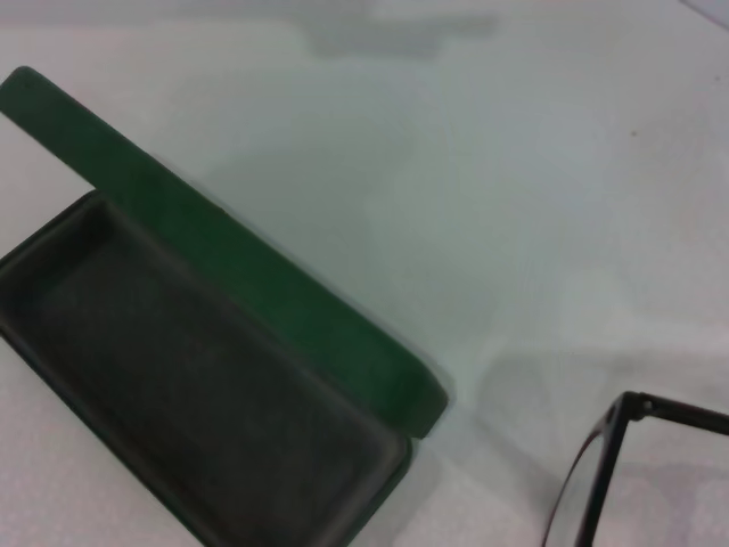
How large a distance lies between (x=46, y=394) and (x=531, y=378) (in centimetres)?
17.0

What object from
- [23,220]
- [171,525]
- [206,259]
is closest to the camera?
[206,259]

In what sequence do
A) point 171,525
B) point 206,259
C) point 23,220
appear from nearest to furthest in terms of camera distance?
point 206,259
point 171,525
point 23,220

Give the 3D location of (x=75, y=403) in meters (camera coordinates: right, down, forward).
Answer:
(-0.103, 0.045, 0.243)

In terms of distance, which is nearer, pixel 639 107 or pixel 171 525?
pixel 171 525

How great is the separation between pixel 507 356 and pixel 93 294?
15.6 centimetres

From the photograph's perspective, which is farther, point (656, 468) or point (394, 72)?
point (394, 72)

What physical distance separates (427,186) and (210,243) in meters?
0.122

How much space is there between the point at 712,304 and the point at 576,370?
0.059 meters

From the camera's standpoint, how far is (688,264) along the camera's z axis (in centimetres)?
26.3

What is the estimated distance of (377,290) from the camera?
260mm

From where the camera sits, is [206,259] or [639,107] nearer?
[206,259]

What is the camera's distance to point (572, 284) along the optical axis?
26.0 centimetres

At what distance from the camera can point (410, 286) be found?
0.260m

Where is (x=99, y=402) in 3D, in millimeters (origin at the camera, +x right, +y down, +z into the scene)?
(-96, 45, 244)

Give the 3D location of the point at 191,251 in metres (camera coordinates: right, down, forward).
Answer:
(-0.048, -0.006, 0.182)

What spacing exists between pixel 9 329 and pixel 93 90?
0.117 metres

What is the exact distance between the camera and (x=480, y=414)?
0.775 feet

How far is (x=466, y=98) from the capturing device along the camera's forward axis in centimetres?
30.5

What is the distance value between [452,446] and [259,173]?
0.136 m

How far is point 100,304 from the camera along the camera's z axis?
0.261 meters

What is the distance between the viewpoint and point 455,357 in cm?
24.6

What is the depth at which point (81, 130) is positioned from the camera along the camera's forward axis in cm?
20.8
